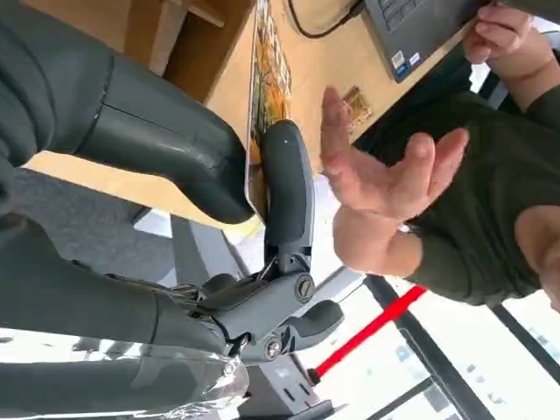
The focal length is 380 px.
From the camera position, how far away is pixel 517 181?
63.1 cm

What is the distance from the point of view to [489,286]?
2.110ft

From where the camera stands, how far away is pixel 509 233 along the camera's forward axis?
623mm

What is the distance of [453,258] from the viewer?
2.115ft

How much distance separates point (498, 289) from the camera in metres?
0.64

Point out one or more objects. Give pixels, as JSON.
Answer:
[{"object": "thin printed card", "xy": [258, 83]}]

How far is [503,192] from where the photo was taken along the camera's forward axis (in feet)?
2.08

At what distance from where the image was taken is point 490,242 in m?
0.64
